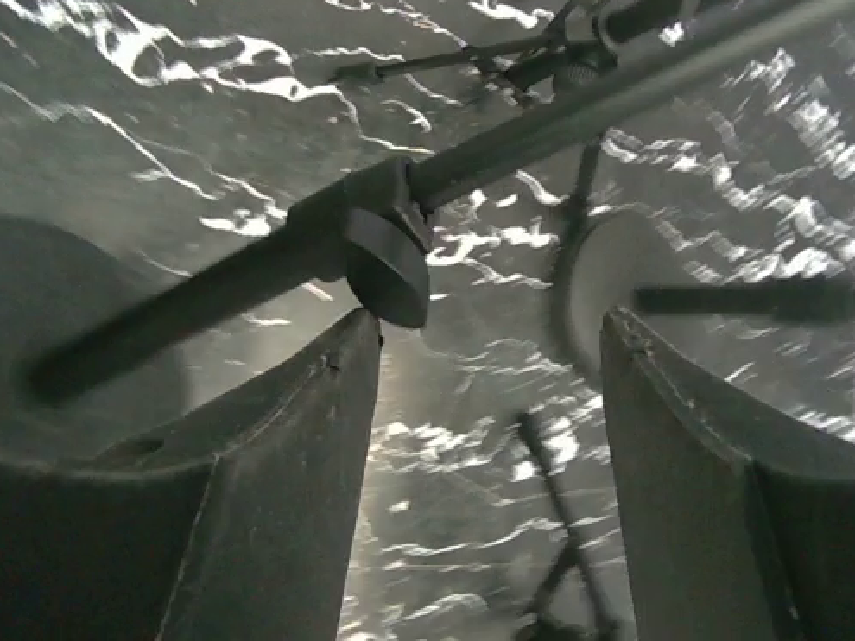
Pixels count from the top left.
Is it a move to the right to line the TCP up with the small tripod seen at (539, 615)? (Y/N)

Y

